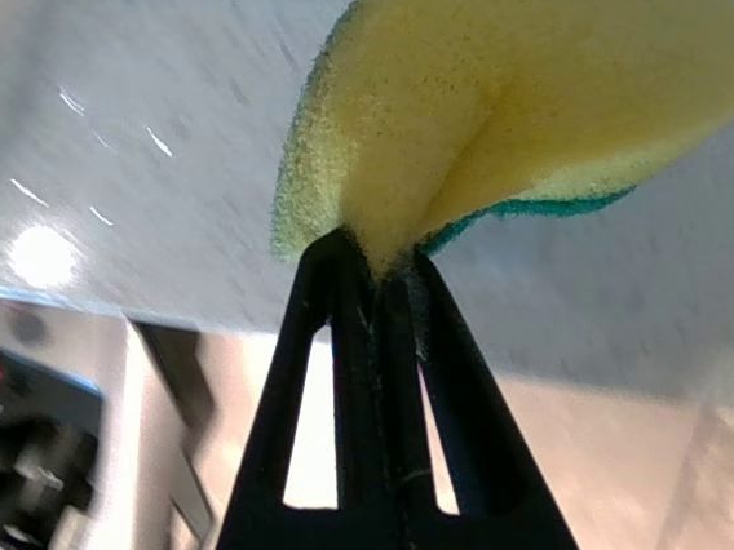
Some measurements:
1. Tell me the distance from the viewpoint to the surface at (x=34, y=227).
0.224 m
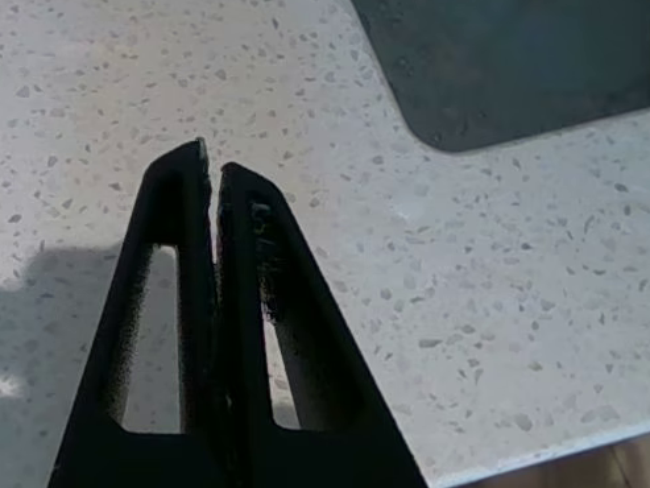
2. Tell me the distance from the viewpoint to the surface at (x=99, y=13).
0.293 m
